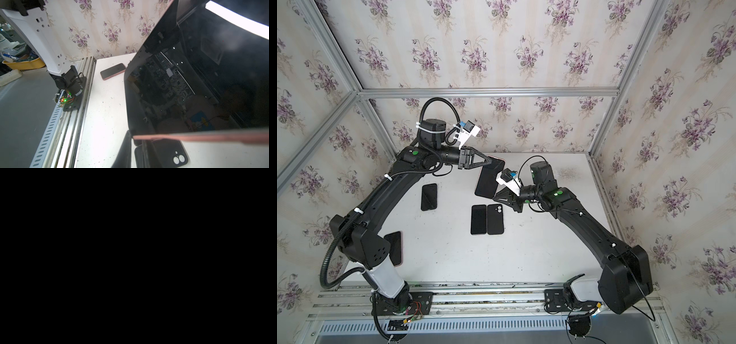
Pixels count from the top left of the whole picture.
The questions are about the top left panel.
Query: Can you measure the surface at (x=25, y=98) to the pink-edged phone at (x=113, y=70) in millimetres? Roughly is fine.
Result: Between the surface at (x=25, y=98) and the pink-edged phone at (x=113, y=70), the distance is 473 millimetres.
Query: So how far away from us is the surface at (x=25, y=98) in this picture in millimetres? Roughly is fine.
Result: The surface at (x=25, y=98) sits 493 millimetres from the camera.
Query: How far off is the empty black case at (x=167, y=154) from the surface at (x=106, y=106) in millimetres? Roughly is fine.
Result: From the surface at (x=106, y=106) to the empty black case at (x=167, y=154) it is 286 millimetres.
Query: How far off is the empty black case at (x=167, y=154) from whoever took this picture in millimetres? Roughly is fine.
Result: Measured from the camera, the empty black case at (x=167, y=154) is 289 millimetres away.
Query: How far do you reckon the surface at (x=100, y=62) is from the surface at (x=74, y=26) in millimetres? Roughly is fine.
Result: Taking depth into account, the surface at (x=100, y=62) and the surface at (x=74, y=26) are 241 millimetres apart.
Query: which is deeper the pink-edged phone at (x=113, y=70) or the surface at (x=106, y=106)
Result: Comparing the surface at (x=106, y=106) and the pink-edged phone at (x=113, y=70), the more distant object is the pink-edged phone at (x=113, y=70).
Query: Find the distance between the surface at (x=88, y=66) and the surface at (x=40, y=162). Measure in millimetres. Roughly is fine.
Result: In the real scene, the surface at (x=88, y=66) and the surface at (x=40, y=162) are separated by 473 millimetres, point to point.
